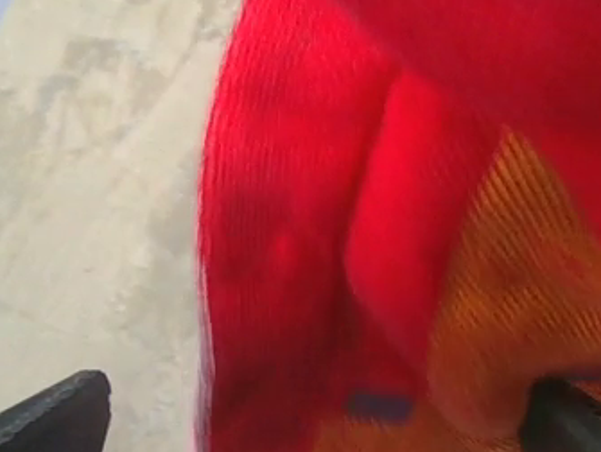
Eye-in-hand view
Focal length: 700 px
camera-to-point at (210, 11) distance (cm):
53.9
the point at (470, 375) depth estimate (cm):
11.9
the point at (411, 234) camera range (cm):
11.0
